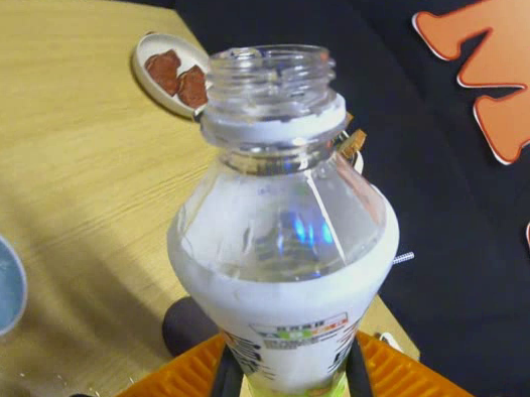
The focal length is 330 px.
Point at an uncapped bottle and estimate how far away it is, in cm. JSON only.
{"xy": [283, 248], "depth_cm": 7.1}
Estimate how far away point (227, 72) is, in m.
0.065
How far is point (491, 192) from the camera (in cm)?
54.5
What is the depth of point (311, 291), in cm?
6.9
